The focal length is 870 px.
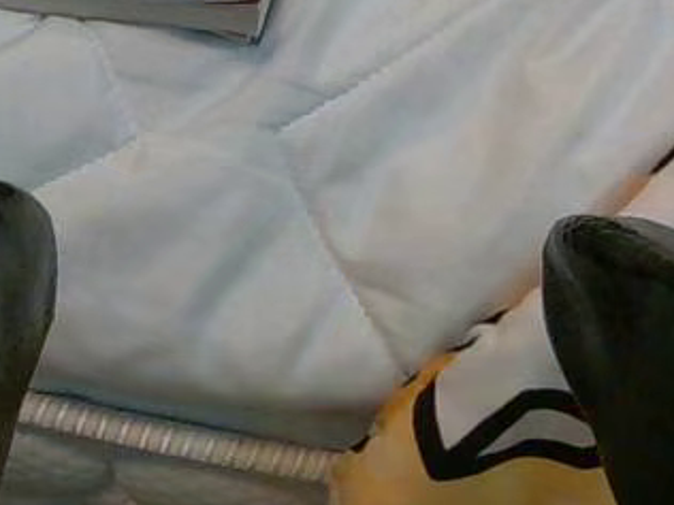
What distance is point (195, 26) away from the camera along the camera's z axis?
0.698 feet

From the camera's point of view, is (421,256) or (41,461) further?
(41,461)

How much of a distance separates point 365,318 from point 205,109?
6.5cm

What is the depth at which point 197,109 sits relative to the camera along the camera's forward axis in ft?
0.692

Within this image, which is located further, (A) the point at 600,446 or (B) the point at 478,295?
(B) the point at 478,295

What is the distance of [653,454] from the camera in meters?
0.087

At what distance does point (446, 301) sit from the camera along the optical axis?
212mm

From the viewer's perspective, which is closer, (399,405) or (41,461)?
(399,405)

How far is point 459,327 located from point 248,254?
0.053 metres

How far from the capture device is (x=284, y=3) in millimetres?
217

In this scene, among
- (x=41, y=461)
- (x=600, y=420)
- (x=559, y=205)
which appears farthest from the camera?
(x=41, y=461)

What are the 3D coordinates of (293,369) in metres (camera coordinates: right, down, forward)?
(-0.012, 0.029, 0.221)

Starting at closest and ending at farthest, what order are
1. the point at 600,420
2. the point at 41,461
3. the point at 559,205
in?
the point at 600,420
the point at 559,205
the point at 41,461

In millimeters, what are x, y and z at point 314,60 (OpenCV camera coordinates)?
(-6, -48, 215)

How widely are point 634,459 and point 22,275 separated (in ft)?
0.213

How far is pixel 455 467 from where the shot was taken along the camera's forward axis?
210 millimetres

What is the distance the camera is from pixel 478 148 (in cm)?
21.3

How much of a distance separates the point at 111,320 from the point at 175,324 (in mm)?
16

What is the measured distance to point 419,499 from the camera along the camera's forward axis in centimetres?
21.4

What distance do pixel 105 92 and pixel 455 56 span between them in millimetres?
88

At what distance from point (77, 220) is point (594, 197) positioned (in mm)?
123

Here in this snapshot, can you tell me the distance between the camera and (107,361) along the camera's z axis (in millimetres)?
223

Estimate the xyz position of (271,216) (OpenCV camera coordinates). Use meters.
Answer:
(-0.016, -0.009, 0.213)
